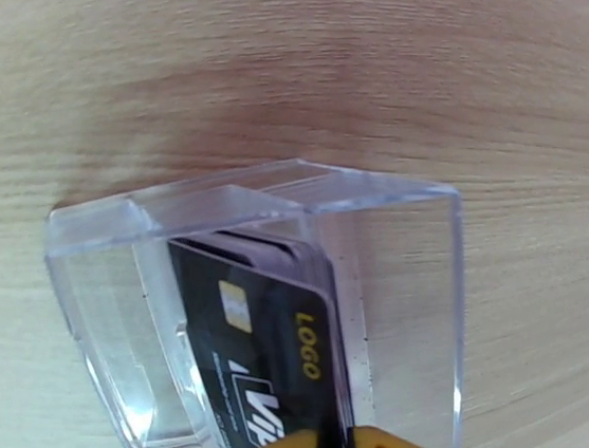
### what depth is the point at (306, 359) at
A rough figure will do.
roughly 0.09 m

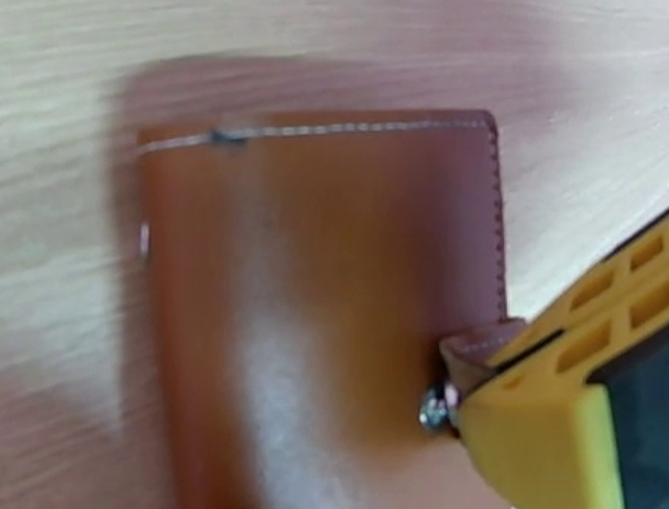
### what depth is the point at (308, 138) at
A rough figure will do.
roughly 0.09 m

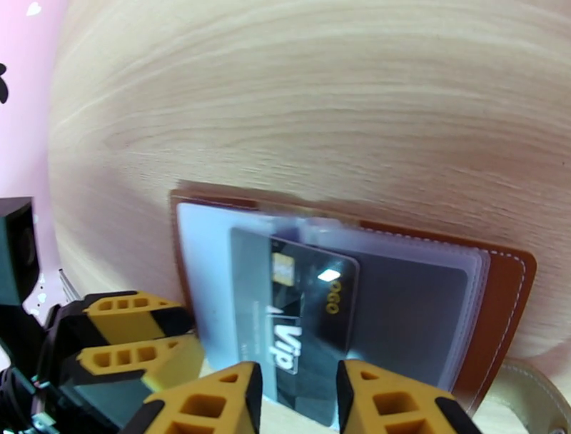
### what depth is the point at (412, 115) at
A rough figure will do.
roughly 0.08 m

